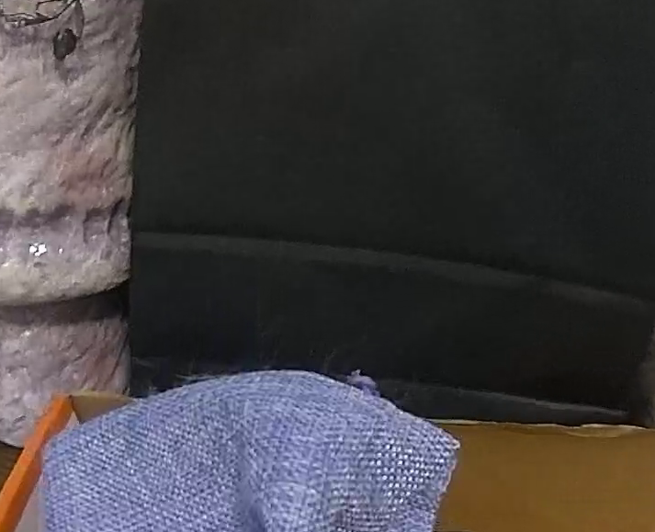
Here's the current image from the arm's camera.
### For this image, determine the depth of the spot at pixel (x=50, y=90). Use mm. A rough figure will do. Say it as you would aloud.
two hundred seventy-five millimetres

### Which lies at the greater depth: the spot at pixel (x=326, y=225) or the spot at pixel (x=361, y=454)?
the spot at pixel (x=326, y=225)

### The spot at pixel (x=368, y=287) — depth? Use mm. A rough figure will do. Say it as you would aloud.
three hundred fifteen millimetres

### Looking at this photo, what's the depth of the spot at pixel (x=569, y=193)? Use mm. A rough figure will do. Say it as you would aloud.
two hundred ninety-three millimetres

